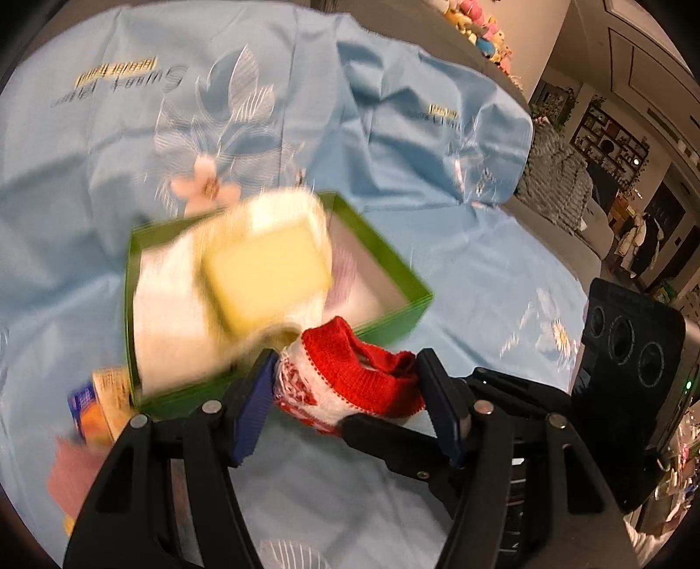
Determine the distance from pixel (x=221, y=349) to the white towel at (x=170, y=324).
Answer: about 0.043m
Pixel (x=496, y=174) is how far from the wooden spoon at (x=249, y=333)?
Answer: No wooden spoon in view, so I can't say.
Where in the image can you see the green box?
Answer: (x=393, y=324)
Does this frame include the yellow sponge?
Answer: yes
